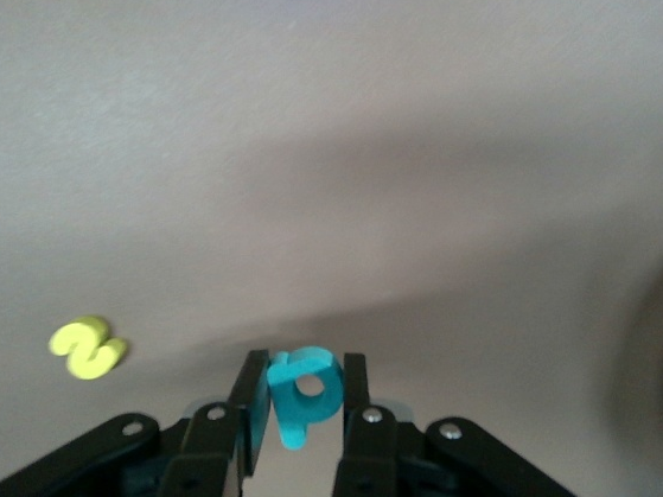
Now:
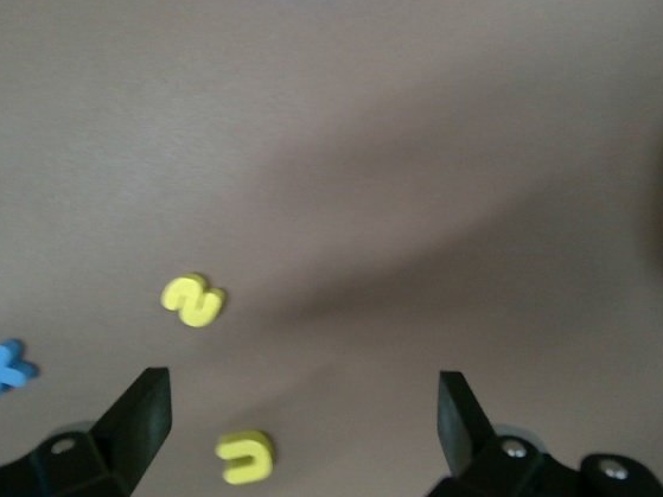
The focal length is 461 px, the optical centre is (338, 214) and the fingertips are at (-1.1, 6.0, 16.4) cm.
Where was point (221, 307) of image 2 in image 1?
[116, 362]
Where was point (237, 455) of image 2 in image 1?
out of view
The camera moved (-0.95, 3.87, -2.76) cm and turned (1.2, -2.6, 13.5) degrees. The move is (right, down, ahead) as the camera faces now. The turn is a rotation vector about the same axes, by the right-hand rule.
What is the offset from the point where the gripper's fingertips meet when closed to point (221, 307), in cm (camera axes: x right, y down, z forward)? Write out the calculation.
Match in image 1: (116, 362)
Lens distortion: small
With the camera's turn undone = (116, 362) rotated by (-1.2, 2.6, -13.5) degrees = (180, 415)
Parallax in y = 415 − 307 = 108 px
Pixels from centre = 415 − 214 = 201 px
Depth = (focal length × move down − pixels from centre × move ahead) ÷ parallax = (461 × 3.87 − 201 × (-2.76)) ÷ 108 = (1784.07 − (-554.76)) ÷ 108 = 2338.83 ÷ 108 = 21.7 cm
Right of the camera = (x − centre x) × depth ÷ focal length = (221 − 338) × 21.7 ÷ 461 = -5.5 cm
Down from the camera = (y − centre y) × depth ÷ focal length = (307 − 214) × 21.7 ÷ 461 = 4.4 cm
From the fingertips = (right, down, depth) − fingertips = (-5.5, 4.4, 21.7) − (-1.1, 6.0, 16.4) = (-4.4, -1.6, 5.3) cm
Would the fingertips close on that exact spot? no
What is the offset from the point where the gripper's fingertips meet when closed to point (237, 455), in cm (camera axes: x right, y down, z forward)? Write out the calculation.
Match in image 1: out of view, so can't triangulate
Depth by eye ≈ 22.4 cm
Right of the camera = (x − centre x) × depth ÷ focal length = (237 − 338) × 22.4 ÷ 461 = -4.9 cm
Down from the camera = (y − centre y) × depth ÷ focal length = (455 − 214) × 22.4 ÷ 461 = 11.7 cm
From the fingertips = (right, down, depth) − fingertips = (-4.9, 11.7, 22.4) − (-1.1, 6.0, 16.4) = (-3.8, 5.7, 6.0) cm
Would the fingertips close on that exact spot? no
